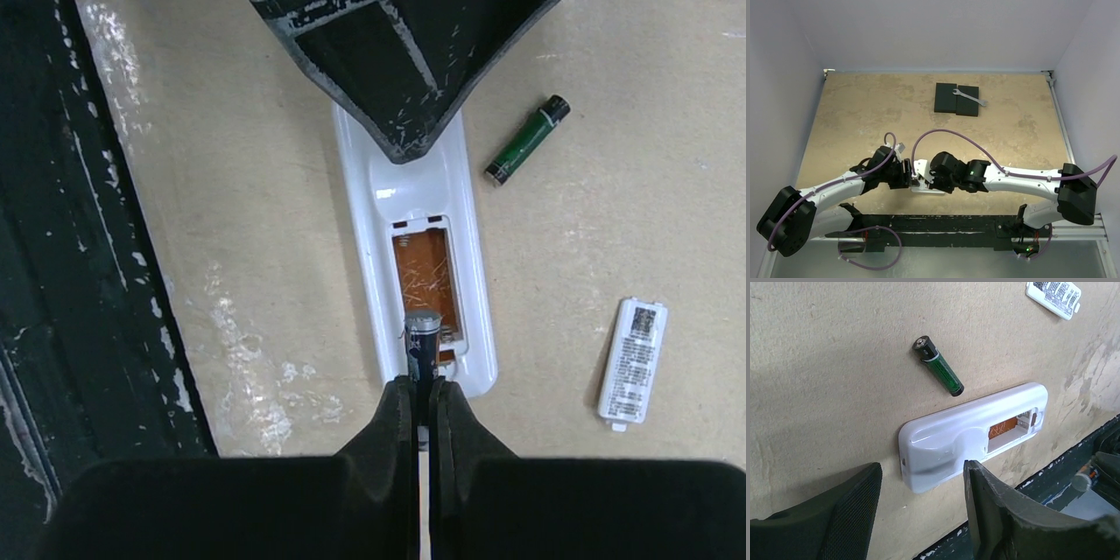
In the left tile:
Give me the range from the camera to the white battery cover @ <631, 362>.
A. 233 millimeters
B. 112 millimeters
A. 233 millimeters
Depth of the black rail @ <24, 233> from the viewer?
A. 190 millimeters
B. 320 millimeters
A. 190 millimeters
From the image, estimate how long the white battery cover @ <631, 362> really is.
A. 60 millimeters
B. 28 millimeters
C. 128 millimeters
D. 13 millimeters
A. 60 millimeters
